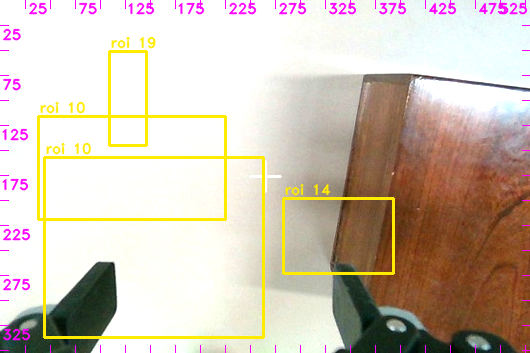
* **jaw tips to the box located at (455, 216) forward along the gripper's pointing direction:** 26.1 cm
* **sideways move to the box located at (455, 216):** right 25.1 cm
